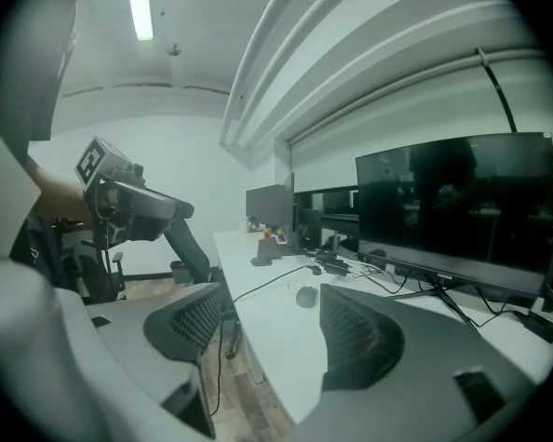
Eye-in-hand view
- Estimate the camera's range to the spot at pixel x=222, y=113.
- 1.89 metres.
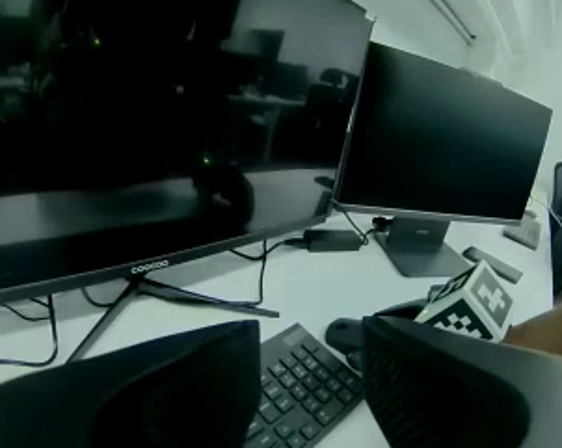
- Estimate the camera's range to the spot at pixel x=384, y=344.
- 0.09 metres.
